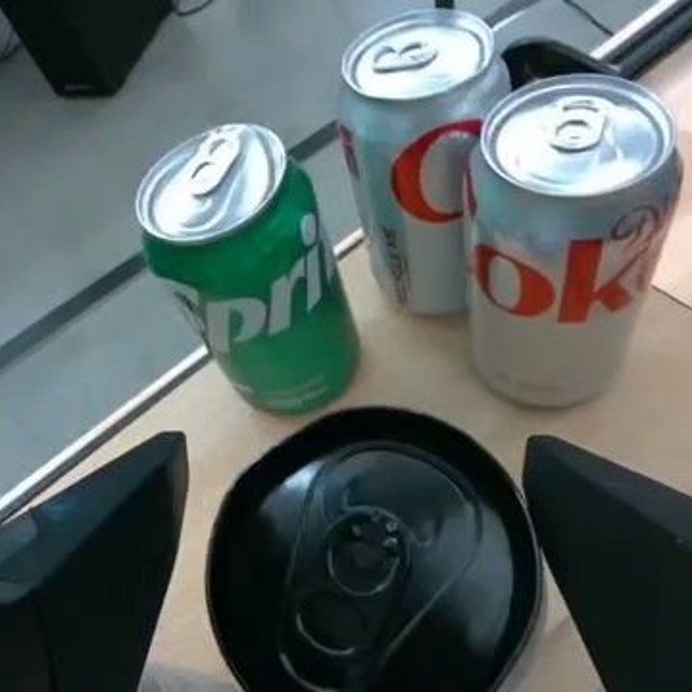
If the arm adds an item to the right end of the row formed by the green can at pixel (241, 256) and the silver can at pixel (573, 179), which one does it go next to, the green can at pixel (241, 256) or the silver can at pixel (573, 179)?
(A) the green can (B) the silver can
B
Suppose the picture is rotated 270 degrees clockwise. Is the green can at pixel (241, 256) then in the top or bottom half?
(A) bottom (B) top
A
